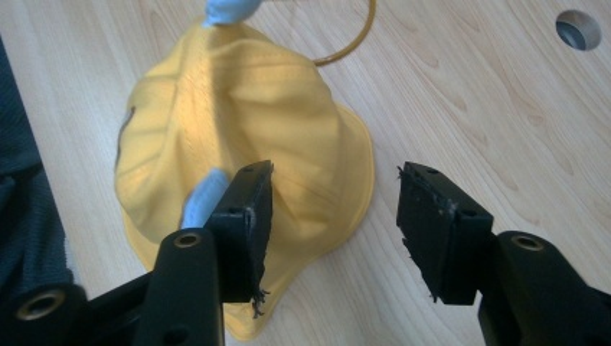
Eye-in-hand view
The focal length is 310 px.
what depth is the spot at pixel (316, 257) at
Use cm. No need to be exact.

It's roughly 24 cm from the lens.

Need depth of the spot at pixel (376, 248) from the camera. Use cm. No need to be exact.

Estimated at 26 cm.

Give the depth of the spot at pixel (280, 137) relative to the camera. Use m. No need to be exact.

Close to 0.17 m.

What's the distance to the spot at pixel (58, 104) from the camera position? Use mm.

That's 262 mm.

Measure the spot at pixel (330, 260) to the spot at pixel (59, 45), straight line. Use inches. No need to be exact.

approx 12 in

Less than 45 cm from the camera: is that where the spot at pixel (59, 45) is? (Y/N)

Y

